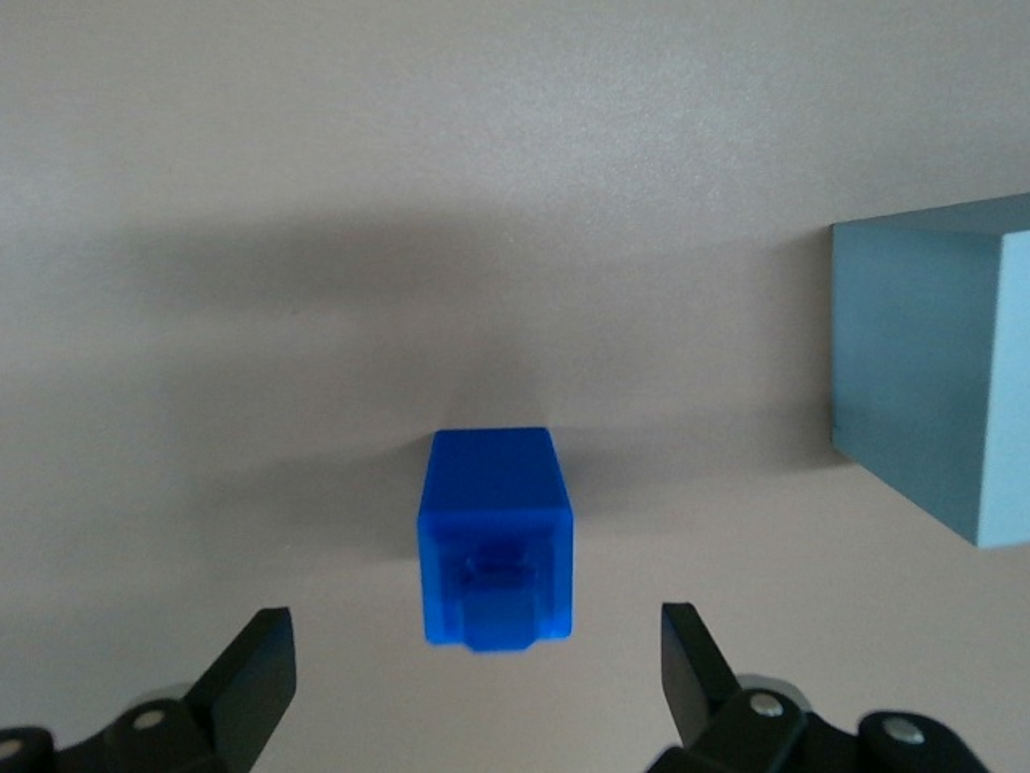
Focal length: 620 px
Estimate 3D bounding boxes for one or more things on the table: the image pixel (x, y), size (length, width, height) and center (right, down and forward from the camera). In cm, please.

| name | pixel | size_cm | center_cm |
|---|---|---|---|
| blue plastic block | [496, 514] | [4.2, 4.2, 8.2] | [-0.7, 4.5, 20.6] |

